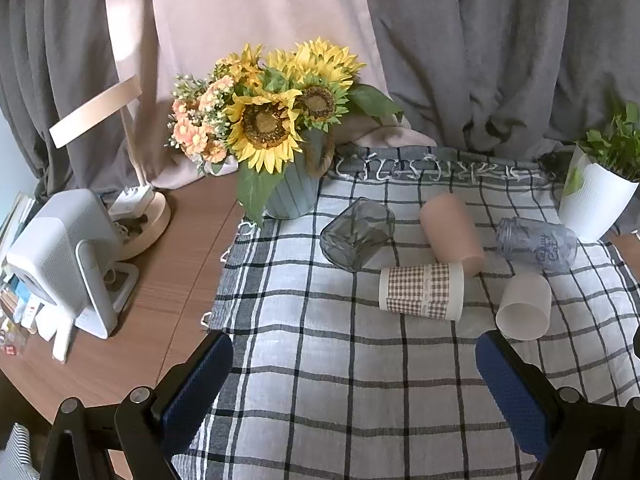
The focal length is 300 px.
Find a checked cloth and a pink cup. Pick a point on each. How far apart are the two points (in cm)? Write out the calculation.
Checked cloth: at (357, 403), depth ~ 27.7 cm
Pink cup: at (451, 234), depth ~ 36.6 cm
Gap in the image plane ~ 21.5 cm
Depth gap = 36.6 - 27.7 = 8.9 cm
Distance = sqrt(gap in the image plane**2 + depth gap**2) = sqrt(21.5**2 + 8.9**2) = 23.3 cm
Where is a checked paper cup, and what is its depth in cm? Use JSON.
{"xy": [421, 291], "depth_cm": 31.1}
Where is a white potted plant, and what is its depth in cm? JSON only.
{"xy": [599, 205], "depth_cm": 36.7}
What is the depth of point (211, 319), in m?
0.347
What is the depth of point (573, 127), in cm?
46.7
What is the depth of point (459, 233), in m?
0.364
